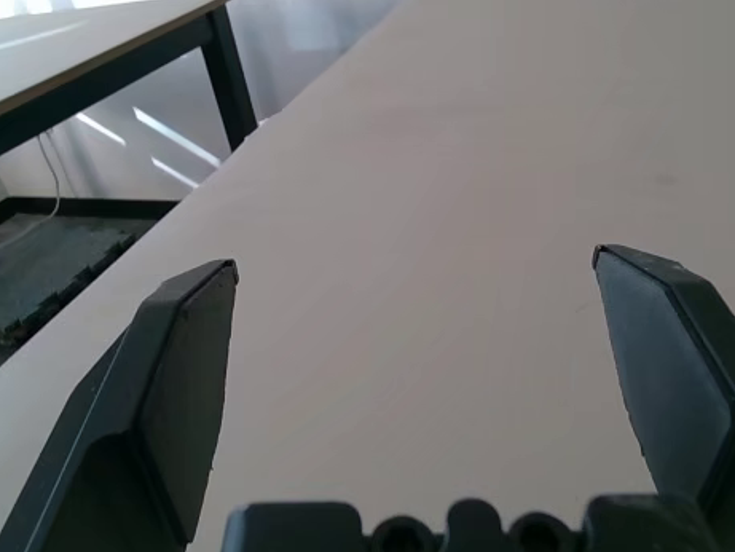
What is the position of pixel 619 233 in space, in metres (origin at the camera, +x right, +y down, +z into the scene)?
(0.130, -0.022, 0.324)

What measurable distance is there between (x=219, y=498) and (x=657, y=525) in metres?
0.19

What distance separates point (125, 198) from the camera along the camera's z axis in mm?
2278

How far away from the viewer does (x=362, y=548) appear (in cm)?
6.2

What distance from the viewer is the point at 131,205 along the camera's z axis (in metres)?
2.27

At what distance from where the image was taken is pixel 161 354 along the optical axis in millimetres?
89

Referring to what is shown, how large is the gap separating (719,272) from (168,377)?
0.27 m

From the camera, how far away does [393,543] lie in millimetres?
65

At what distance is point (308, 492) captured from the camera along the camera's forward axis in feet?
0.73

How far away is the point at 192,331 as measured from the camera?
101 millimetres

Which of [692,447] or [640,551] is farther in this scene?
[692,447]

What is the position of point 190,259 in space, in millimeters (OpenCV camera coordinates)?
(-105, -10, 377)

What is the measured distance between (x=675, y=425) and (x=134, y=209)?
7.781 feet

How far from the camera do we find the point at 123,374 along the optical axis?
8.6cm

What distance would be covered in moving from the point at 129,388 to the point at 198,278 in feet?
0.10

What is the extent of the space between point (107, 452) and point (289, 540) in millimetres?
28

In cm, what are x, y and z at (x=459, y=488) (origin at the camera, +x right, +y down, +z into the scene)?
(3.1, 7.1, 21.3)

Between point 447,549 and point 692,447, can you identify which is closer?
point 447,549

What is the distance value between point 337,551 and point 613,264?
77 mm

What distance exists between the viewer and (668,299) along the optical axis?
0.307 feet
